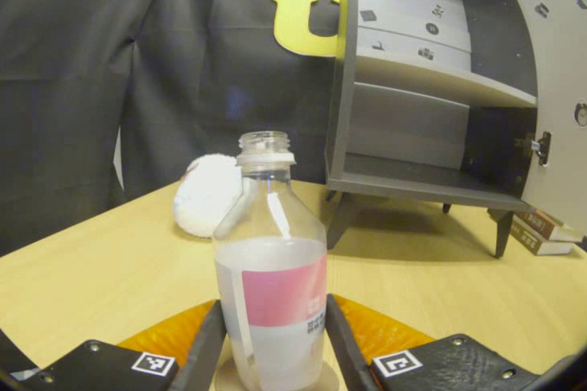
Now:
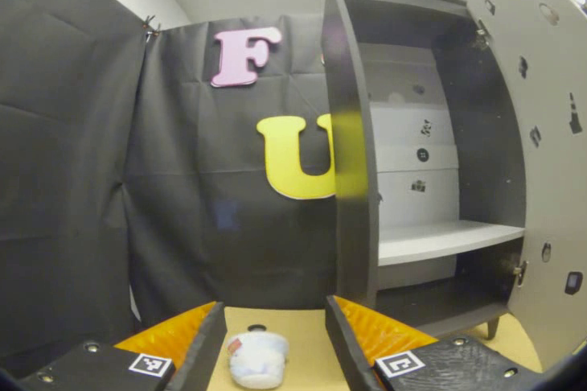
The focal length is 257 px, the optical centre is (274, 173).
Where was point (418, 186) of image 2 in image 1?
[426, 53]
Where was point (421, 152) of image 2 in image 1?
[430, 26]
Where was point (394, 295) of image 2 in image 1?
[387, 161]
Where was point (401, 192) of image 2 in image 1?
[408, 53]
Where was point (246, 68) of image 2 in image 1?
out of view
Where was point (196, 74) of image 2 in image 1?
out of view
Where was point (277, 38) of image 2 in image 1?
out of view
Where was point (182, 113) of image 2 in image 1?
out of view
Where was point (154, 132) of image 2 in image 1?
[172, 4]
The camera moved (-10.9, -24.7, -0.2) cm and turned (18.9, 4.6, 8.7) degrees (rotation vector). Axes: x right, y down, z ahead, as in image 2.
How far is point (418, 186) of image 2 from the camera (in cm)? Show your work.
Same point in image 1: (426, 53)
Lens distortion: too large to triangulate
Depth ≈ 65.9 cm
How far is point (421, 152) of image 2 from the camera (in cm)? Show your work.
Same point in image 1: (430, 26)
Lens distortion: too large to triangulate
Depth ≈ 66.7 cm
